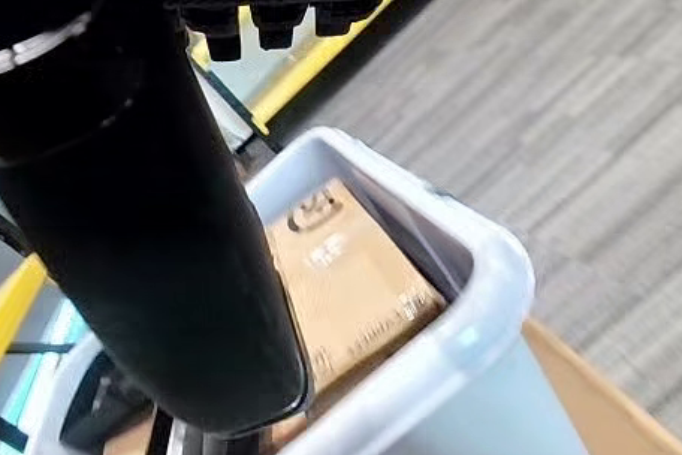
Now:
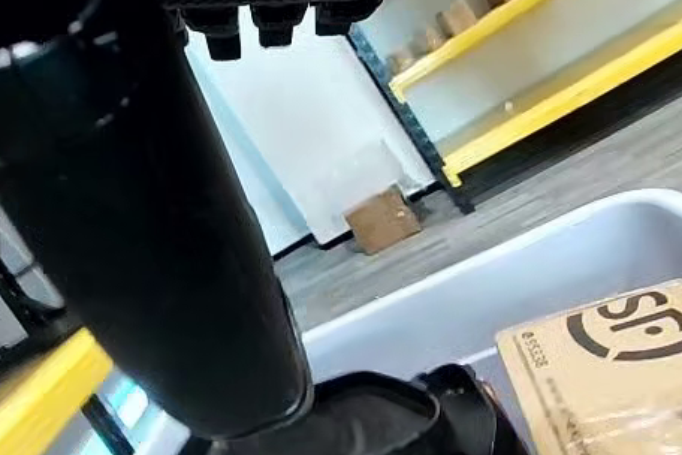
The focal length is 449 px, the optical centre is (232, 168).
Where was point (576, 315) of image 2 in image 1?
[291, 213]
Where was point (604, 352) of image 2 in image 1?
[299, 229]
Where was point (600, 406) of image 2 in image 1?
[295, 258]
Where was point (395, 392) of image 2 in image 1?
hidden
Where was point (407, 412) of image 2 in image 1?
hidden
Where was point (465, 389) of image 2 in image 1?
hidden
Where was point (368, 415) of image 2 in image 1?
hidden
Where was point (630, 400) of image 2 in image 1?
[306, 250]
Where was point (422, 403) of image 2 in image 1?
hidden
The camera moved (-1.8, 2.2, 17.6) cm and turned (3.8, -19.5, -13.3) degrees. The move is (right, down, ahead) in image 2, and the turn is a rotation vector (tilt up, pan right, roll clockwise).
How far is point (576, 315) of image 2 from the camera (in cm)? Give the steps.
In image 1: (291, 213)
Lens distortion: small
With the camera's turn undone = (291, 213) rotated by (-3.8, 19.5, 13.3) degrees = (443, 283)
Disparity in x = 443 − 576 = -133 px
Pixels from centre = 443 − 232 = 211 px
Depth = (focal length × move right − pixels from centre × move ahead) / disparity = (449 × (-1.8) − 211 × 17.6) / (-133) = (-808.2 − 3713.6) / (-133) = -4521.8 / (-133) = 34.0 cm
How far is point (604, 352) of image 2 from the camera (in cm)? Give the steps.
In image 1: (299, 229)
Lens distortion: small
With the camera's turn undone = (299, 229) rotated by (-3.8, 19.5, 13.3) degrees = (448, 303)
Disparity in x = 448 − 604 = -156 px
Pixels from centre = 448 − 232 = 216 px
Depth = (focal length × move right − pixels from centre × move ahead) / disparity = (449 × (-1.8) − 216 × 17.6) / (-156) = (-808.2 − 3801.6) / (-156) = -4609.8 / (-156) = 29.6 cm
